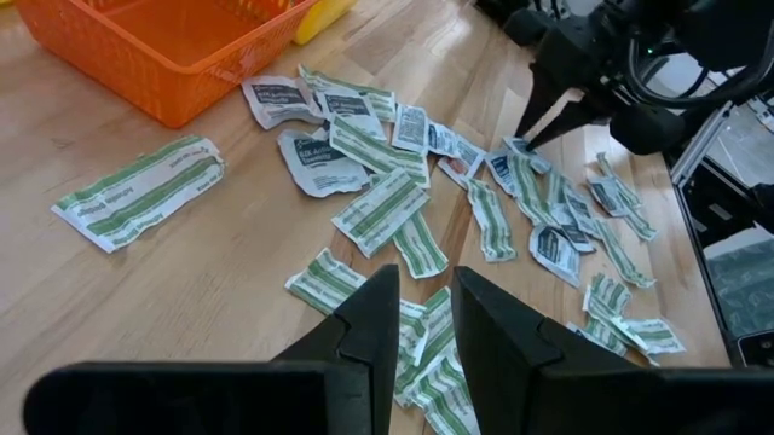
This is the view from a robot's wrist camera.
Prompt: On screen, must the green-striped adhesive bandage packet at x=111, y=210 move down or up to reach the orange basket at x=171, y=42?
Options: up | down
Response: up

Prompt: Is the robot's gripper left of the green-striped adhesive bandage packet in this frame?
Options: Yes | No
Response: No

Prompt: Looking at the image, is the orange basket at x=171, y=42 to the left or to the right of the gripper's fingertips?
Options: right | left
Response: left

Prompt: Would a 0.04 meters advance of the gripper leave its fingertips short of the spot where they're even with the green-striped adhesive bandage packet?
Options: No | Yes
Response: Yes

